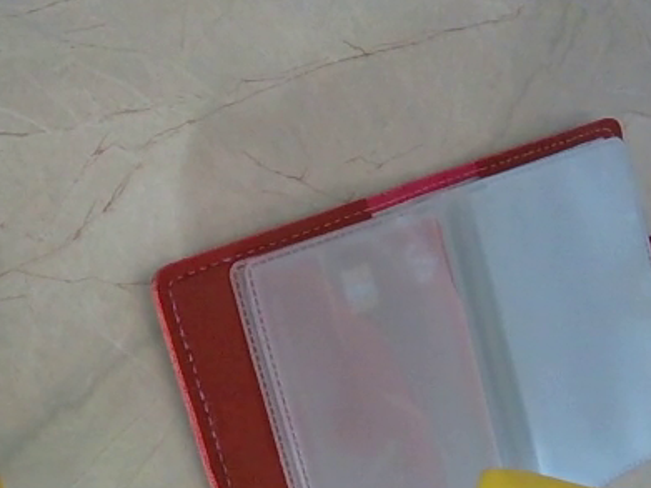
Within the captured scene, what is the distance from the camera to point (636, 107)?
0.235 m

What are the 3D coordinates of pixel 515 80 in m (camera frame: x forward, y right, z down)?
(0.204, 0.055, -0.048)

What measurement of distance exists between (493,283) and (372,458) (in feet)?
0.186

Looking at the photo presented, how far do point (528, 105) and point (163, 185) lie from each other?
4.69 inches

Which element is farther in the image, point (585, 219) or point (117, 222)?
point (585, 219)

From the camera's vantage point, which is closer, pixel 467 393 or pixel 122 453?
pixel 122 453

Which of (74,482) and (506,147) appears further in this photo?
(506,147)

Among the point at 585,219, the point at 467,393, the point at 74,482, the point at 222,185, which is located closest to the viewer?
the point at 74,482

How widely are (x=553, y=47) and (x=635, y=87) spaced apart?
0.131ft

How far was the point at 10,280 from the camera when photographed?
0.123 meters

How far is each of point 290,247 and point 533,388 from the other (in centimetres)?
8.2

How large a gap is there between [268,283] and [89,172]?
0.151 feet

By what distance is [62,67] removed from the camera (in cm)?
13.1

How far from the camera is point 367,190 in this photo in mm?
173

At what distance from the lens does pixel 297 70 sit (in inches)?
6.42

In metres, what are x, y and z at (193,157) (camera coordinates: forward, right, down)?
(0.146, -0.030, -0.020)

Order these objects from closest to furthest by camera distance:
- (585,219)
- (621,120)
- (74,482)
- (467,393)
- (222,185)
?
1. (74,482)
2. (222,185)
3. (467,393)
4. (585,219)
5. (621,120)

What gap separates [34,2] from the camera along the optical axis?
0.129 meters

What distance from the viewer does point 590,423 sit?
0.193 meters

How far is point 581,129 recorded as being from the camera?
21.6 cm

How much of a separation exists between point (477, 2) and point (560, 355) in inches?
4.06

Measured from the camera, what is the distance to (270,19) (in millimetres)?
160

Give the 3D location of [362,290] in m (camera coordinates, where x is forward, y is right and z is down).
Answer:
(0.156, 0.008, 0.011)
